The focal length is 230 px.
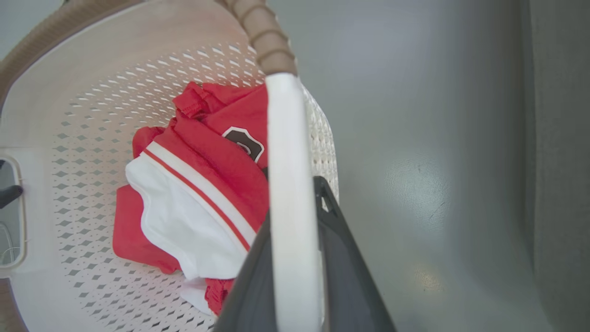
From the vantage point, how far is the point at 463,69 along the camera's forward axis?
26.6 cm

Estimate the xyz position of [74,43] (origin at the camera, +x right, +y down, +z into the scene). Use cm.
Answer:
(-13.1, -7.3, 12.7)

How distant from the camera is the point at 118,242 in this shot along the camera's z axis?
203mm

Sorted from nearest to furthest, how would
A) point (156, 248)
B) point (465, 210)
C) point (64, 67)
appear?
point (64, 67)
point (156, 248)
point (465, 210)

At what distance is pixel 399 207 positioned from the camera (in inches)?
12.22

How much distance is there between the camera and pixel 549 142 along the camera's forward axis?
193 millimetres

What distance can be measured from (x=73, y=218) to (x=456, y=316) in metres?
0.451

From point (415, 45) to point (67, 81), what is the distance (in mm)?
346

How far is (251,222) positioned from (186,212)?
0.049 metres

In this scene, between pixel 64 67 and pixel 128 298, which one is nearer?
pixel 64 67

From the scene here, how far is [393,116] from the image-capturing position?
29.4 centimetres

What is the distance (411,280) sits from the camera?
1.013 feet

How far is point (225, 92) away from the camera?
164 mm

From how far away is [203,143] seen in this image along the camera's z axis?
16.1 cm

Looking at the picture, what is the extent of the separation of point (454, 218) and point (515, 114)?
146 millimetres

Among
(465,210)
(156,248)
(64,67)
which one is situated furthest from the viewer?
(465,210)

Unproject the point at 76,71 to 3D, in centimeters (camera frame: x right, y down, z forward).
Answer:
(-15.3, -6.6, 15.0)

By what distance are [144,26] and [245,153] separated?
9.3 centimetres

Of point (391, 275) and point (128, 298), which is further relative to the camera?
point (391, 275)

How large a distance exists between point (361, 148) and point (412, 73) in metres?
0.113

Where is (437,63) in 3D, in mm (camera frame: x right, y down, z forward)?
(174, -125, 271)

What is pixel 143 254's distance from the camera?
200 millimetres

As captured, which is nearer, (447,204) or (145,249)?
(145,249)
